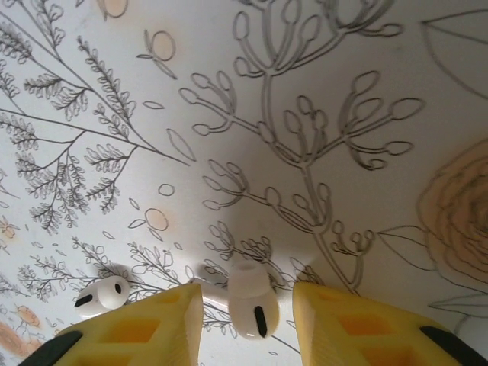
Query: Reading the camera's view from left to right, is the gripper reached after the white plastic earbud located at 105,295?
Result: Yes
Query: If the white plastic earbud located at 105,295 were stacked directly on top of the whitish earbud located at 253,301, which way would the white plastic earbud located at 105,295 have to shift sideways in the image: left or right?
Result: Right
